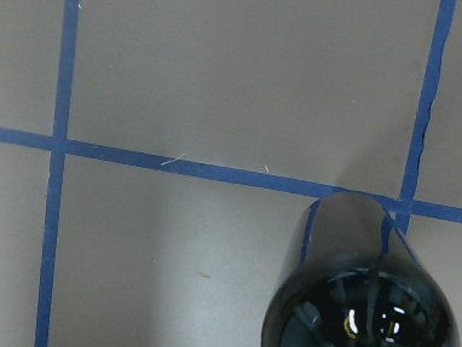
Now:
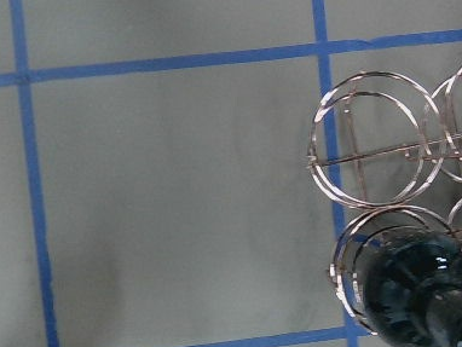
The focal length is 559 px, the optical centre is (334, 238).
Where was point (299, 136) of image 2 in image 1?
out of view
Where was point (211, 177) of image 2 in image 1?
out of view
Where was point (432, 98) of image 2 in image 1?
out of view
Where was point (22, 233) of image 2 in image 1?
[420, 33]
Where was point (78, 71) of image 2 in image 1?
out of view
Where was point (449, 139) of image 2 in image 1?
out of view
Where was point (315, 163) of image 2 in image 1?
out of view
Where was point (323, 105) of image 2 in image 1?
out of view
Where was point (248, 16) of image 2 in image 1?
out of view
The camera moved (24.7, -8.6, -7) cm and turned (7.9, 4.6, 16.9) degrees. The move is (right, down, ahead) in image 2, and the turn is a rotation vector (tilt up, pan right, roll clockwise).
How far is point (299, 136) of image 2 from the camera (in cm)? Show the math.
In image 1: out of view, so can't triangulate
Depth by eye ≈ 46.7 cm
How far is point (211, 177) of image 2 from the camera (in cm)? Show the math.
In image 1: out of view, so can't triangulate
Depth by eye ≈ 46.4 cm
